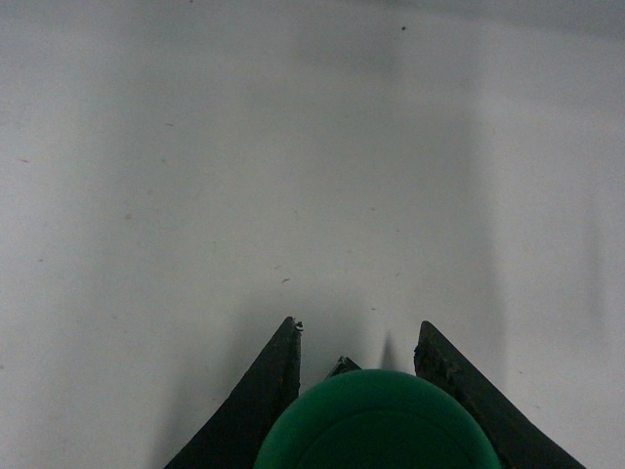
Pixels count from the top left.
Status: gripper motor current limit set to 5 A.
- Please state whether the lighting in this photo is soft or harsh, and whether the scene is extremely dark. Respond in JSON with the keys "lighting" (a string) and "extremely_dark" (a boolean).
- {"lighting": "soft", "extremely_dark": false}
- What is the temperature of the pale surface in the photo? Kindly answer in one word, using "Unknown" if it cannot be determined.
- Unknown
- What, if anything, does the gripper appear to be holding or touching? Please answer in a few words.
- A rounded green object.
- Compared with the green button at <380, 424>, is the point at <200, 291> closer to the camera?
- No
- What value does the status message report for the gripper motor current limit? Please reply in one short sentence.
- The gripper motor current limit is set to 5 A.
